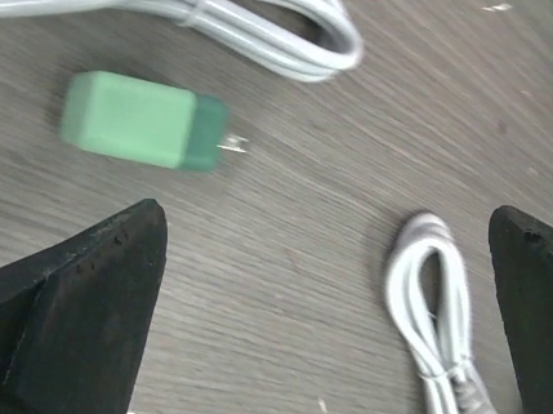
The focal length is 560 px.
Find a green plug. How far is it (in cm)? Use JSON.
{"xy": [143, 121], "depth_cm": 17.7}
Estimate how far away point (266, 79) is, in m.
0.248
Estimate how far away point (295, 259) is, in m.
0.266
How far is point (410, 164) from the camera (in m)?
0.306
